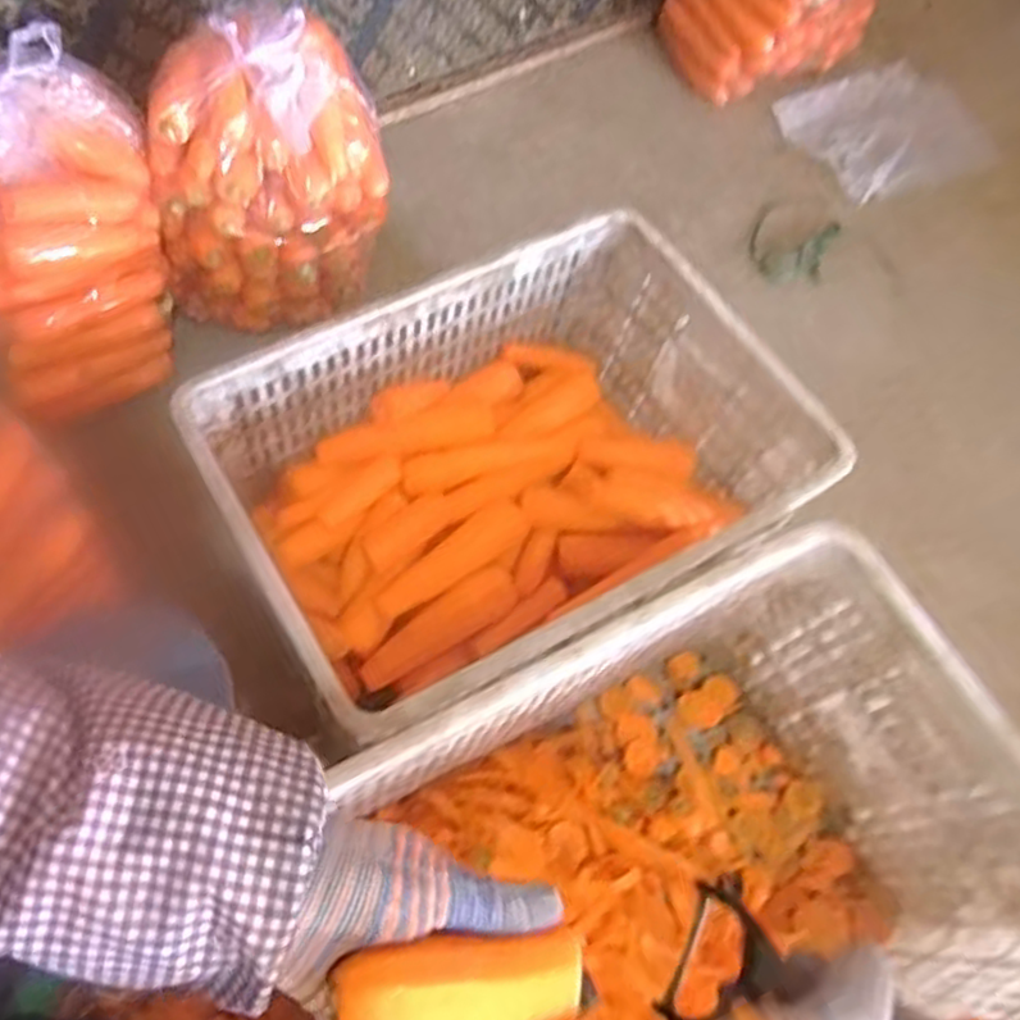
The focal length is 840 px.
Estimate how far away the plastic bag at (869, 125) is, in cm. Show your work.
Opposite edges: (793, 147), (954, 94)
Physical size: about 24.5 cm
Apparent size = sqrt((954 - 793)^2 + (147 - 94)^2) = 169 px
Distance from the camera = focal length * physical size / apparent size = 840 * 24.5 / 169 = 121.8 cm
